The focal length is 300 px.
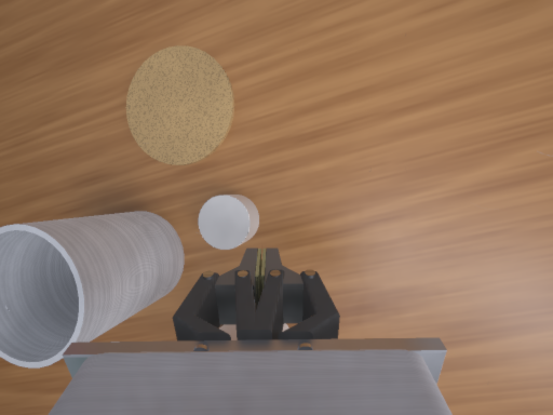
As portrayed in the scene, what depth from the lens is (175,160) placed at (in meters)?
0.228

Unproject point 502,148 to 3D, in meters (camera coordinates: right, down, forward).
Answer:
(0.142, -0.037, 0.186)

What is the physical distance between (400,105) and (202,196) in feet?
0.508

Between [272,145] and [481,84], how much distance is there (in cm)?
13.8

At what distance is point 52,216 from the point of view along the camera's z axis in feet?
0.850

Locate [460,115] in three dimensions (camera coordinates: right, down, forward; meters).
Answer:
(0.118, -0.059, 0.190)

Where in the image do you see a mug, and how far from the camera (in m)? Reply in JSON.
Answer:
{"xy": [102, 268], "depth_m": 0.156}

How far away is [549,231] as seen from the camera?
0.602 ft

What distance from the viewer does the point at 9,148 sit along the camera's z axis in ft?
0.867

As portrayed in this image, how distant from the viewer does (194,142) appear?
223 millimetres

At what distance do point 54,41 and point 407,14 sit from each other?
0.277 m

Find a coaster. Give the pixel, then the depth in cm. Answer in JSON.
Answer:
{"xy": [179, 105], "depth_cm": 22.4}

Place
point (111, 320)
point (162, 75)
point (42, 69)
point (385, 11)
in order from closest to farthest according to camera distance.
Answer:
1. point (111, 320)
2. point (385, 11)
3. point (162, 75)
4. point (42, 69)

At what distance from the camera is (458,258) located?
0.639ft

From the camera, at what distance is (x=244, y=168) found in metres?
0.221

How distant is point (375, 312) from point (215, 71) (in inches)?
8.17

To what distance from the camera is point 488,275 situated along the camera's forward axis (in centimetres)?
19.2

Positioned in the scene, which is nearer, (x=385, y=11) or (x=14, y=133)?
(x=385, y=11)

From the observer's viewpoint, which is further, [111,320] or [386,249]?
[386,249]

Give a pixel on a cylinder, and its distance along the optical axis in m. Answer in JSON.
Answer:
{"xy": [228, 221], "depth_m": 0.200}
